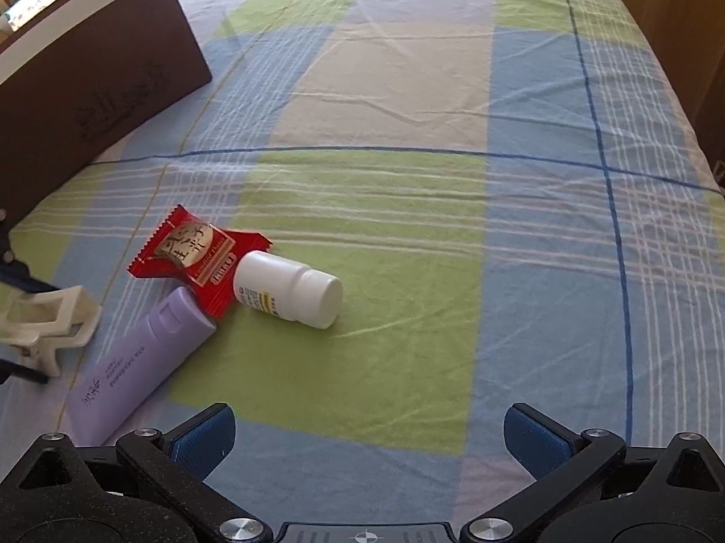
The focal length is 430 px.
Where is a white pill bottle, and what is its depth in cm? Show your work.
Location: (273, 284)
Endpoints: (235, 272), (340, 306)
Apparent span = √((340 - 235)² + (306 - 272)²) = 110 px
Real span ≈ 5.5 cm
Distance from the camera = focal length · real span / apparent span = 430 · 5.5 / 110 = 21.5 cm
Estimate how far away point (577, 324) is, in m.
0.190
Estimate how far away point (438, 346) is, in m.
0.196
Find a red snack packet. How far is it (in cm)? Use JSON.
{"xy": [188, 248], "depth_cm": 21.1}
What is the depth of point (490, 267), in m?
0.210
